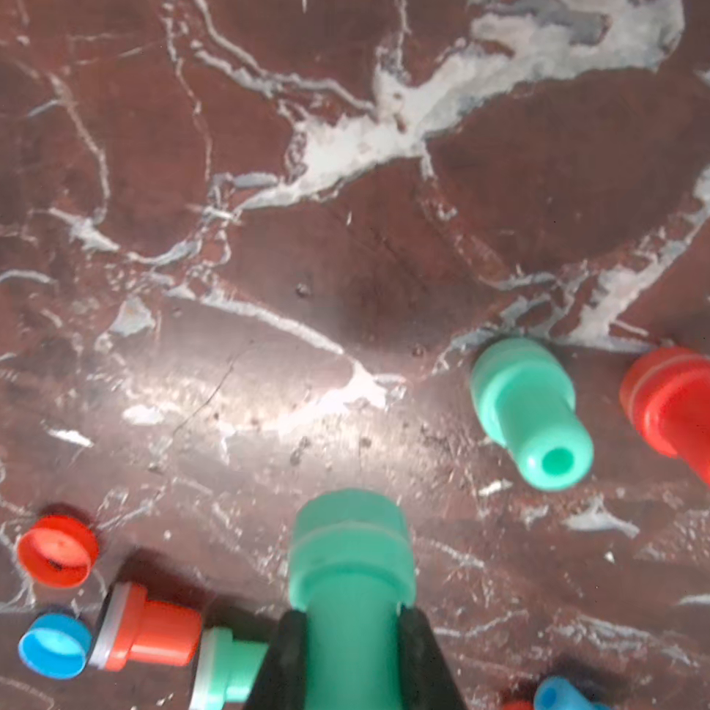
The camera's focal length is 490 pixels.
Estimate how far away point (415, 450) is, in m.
0.163
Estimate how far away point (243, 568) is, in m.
0.186
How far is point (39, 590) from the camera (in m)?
0.197
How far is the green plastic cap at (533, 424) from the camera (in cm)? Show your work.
Real size ≈ 4.0 cm
Edge pixels: (505, 340), (555, 490)
Size in the image = sqrt((555 - 505)^2 + (490 - 340)^2) = 158 px
Distance from the camera = focal length * real size / size in the image = 490 * 4.0 / 158 = 12.4 cm
